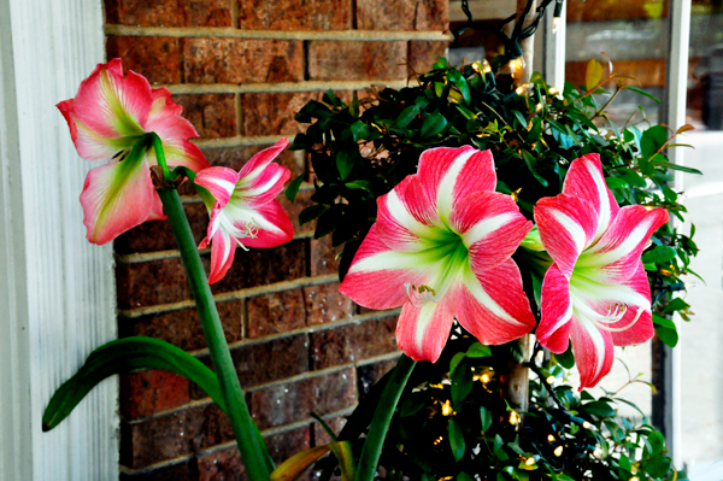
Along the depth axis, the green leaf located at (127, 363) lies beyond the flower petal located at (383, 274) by 0.237 m.
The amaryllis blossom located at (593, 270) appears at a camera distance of 0.807 m.
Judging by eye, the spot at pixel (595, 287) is 0.807 m from the camera.
